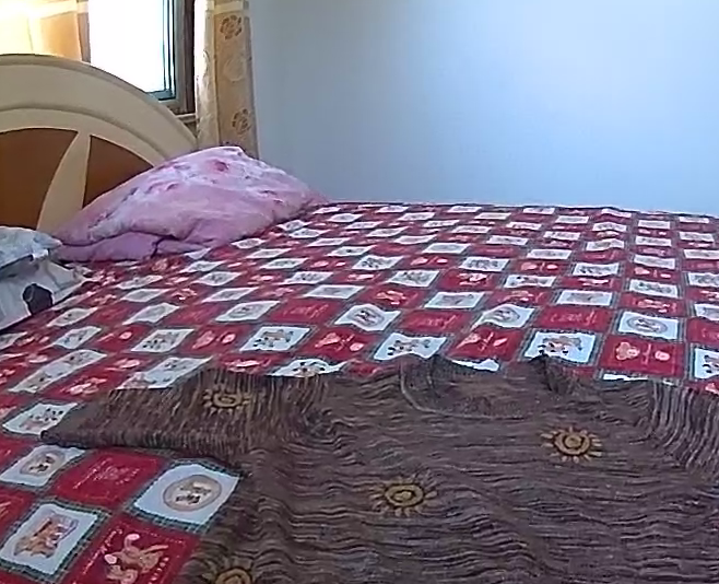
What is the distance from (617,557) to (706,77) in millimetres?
2332

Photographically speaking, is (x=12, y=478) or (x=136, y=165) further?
(x=136, y=165)

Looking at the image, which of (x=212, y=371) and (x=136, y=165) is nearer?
(x=212, y=371)

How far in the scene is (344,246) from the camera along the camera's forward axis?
1402 millimetres

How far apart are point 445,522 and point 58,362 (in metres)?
0.68

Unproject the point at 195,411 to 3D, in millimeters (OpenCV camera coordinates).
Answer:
(-176, 117, 687)

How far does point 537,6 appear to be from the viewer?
2.35 m

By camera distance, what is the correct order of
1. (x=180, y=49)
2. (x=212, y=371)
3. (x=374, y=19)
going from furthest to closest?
(x=374, y=19)
(x=180, y=49)
(x=212, y=371)

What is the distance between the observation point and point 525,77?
2.44m

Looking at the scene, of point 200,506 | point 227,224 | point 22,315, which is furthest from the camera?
point 227,224

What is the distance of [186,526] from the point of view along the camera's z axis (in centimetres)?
50.5

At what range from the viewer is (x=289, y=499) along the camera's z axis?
0.52m

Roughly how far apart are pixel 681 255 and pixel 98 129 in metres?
1.51

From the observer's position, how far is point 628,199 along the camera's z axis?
2404mm

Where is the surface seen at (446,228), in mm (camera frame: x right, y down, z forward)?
(189, -142, 1486)

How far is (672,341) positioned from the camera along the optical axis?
0.74 m

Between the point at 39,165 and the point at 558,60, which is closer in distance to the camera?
the point at 39,165

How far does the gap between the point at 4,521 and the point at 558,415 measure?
520 millimetres

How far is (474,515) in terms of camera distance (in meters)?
0.44

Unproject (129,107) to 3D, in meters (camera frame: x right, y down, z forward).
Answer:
(-0.692, -0.548, 1.843)

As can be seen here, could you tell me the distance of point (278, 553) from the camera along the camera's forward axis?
0.44 metres

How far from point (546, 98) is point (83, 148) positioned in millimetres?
1647

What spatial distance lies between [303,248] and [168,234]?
0.35 metres
